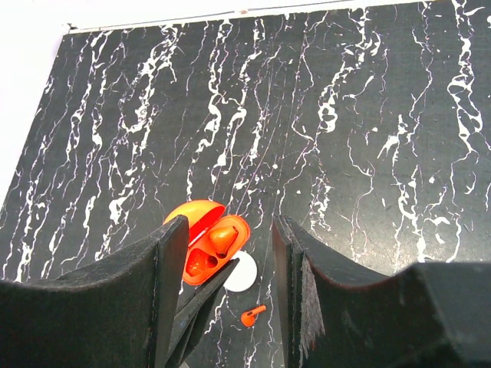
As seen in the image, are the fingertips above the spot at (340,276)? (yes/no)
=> Yes.
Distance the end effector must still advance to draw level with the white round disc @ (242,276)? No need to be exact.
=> 7 cm along the approach axis.
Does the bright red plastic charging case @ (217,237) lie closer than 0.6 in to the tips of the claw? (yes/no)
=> no
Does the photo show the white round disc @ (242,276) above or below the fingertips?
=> The white round disc @ (242,276) appears below the fingertips in the photo.
